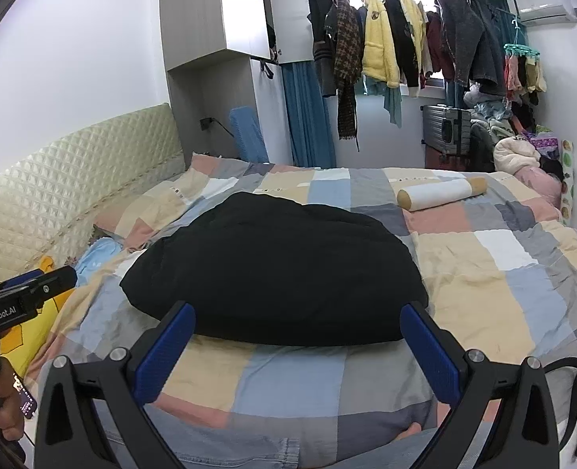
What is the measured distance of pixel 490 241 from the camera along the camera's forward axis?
0.501 metres

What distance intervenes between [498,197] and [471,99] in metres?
1.557

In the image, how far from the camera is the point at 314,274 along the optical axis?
352mm

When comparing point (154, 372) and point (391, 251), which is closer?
point (154, 372)

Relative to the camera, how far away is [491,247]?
1.574ft

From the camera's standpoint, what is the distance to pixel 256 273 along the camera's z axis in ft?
1.189

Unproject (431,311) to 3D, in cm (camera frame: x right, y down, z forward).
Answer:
(25.2, 13.7, 36.2)

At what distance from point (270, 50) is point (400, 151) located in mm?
1645

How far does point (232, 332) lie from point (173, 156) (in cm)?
132.6

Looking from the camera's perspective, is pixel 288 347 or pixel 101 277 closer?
pixel 288 347

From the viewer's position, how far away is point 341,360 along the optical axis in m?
0.337

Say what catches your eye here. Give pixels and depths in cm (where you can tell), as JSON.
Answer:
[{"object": "suitcase", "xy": [446, 135], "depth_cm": 157.0}, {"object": "white bolster", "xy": [442, 194], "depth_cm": 67.8}, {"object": "black belt", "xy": [574, 405]}]

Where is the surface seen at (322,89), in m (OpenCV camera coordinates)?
(0.253, -1.119, 1.633)

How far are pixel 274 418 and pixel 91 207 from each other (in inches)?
43.09

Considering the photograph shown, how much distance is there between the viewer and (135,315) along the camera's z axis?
18.05 inches

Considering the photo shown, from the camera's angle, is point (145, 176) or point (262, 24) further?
point (262, 24)

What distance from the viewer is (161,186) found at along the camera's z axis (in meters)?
1.011

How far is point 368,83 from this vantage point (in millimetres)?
1642
